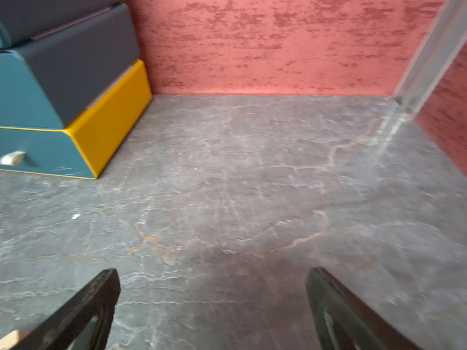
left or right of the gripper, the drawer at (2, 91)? Left.
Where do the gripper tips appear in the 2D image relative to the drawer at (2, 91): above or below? Below.
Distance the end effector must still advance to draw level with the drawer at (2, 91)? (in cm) 14 cm.
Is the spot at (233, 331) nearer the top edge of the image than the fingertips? No.
